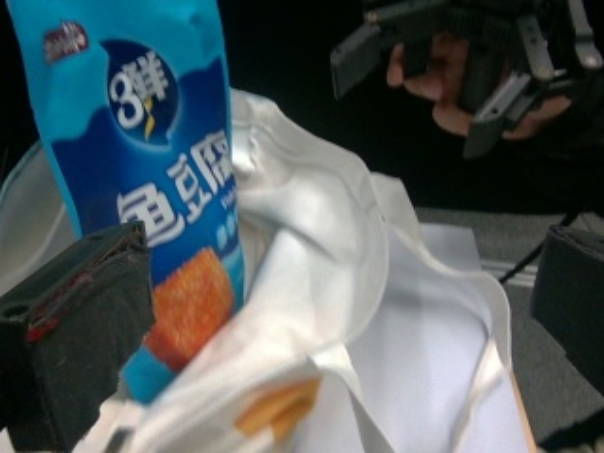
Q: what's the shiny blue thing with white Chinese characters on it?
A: It's a snack packet, labelled as fish tofu.
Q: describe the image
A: A wrist or gripper camera view of a blue snack packet in a white cloth bag, with dark gripper jaws at the edges and a hand holding another gripper-like device at the upper right.
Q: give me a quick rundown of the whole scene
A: A blue fish tofu packet stands in an open white fabric bag, between black gripper jaws at the left and right edges. At the upper right, a hand is behind a dark mechanical device with finger-like jaws. The background is mostly black, with a grey floor-like surface on the right.
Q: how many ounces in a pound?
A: 16 ounces
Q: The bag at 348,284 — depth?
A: 32.7 centimeters
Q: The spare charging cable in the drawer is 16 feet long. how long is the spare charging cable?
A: 16 feet
